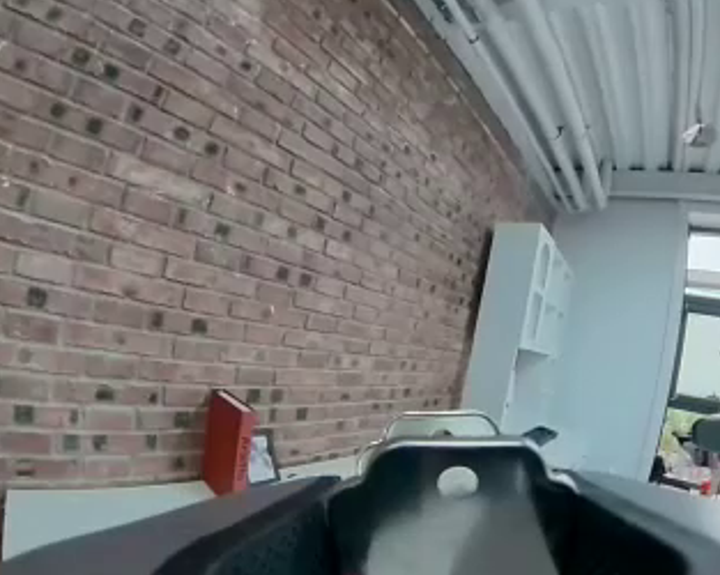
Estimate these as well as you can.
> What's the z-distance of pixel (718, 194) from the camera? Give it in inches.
68.4 inches.
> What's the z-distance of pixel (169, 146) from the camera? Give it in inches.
29.3 inches.
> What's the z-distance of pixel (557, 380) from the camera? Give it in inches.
92.2 inches.
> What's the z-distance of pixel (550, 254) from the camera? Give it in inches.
67.3 inches.
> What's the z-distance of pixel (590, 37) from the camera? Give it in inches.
53.0 inches.
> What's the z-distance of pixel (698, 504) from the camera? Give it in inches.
1.6 inches.
